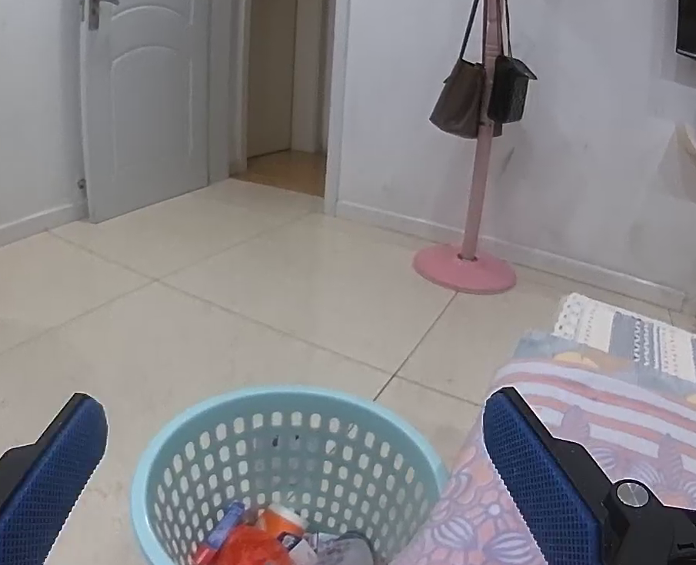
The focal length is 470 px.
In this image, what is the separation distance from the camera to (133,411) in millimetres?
863

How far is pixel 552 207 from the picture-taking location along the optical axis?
164.6cm

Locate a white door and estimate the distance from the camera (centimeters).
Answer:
(143, 11), 167.6 centimeters

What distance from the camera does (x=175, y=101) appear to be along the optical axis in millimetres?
2047

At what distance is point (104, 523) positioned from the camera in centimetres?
59.8

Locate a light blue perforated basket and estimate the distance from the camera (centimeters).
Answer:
[174, 495], 39.9 centimeters

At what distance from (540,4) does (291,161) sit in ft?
6.793

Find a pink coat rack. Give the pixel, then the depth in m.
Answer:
[474, 264], 1.641 m

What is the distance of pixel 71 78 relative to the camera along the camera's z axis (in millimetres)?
1560

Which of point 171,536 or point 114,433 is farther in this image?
point 114,433

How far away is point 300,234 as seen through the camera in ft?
6.122

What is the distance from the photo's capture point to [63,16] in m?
1.418

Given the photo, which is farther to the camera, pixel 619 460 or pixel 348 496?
pixel 348 496

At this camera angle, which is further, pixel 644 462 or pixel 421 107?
pixel 421 107

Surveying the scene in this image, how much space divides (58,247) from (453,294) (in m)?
1.430

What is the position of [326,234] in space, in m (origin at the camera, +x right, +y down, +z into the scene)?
(-0.085, -0.190, 1.889)

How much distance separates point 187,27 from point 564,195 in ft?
6.028

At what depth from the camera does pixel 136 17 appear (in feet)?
5.431

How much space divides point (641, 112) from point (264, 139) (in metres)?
2.453

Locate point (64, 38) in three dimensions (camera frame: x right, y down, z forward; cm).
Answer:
(-111.1, -98.1, 146.5)
